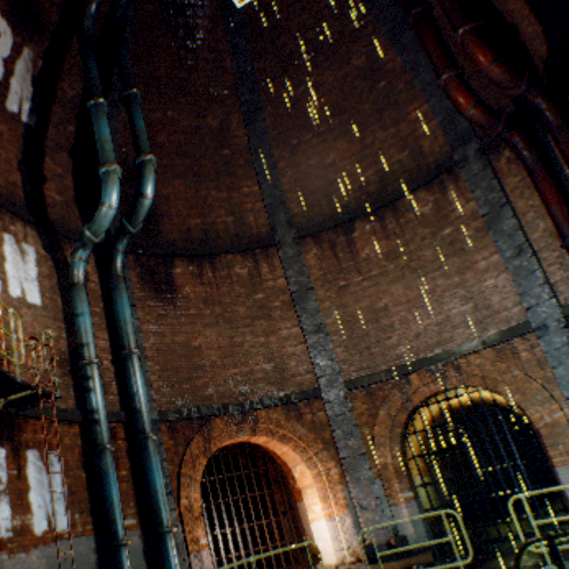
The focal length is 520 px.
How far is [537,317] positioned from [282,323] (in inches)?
250

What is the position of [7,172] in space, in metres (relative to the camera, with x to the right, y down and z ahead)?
(-6.69, -2.67, 12.12)

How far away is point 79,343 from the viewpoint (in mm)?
11486

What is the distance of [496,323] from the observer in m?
14.5

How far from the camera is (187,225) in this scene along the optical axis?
53.8 ft

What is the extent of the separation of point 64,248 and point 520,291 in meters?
11.4

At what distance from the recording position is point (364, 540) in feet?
43.6

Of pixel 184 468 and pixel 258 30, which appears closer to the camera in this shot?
pixel 184 468

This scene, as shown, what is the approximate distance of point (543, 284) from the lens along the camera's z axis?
45.3ft

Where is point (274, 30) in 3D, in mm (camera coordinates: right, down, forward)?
(-500, -7579, 17247)

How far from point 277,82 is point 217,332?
323 inches

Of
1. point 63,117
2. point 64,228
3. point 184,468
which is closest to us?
point 184,468

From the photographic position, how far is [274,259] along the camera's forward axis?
54.6 feet

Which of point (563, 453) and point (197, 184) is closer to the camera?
point (563, 453)

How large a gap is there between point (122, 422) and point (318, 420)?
5.56m

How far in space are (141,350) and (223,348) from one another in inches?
102

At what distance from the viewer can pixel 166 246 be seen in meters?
15.7

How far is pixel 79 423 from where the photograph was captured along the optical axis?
427 inches

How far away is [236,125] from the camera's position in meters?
17.6

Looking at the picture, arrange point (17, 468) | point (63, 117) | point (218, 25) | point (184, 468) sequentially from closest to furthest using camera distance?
point (17, 468) < point (184, 468) < point (63, 117) < point (218, 25)

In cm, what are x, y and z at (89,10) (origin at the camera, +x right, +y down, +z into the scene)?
(-507, -690, 1373)

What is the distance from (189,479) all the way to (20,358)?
5073 mm
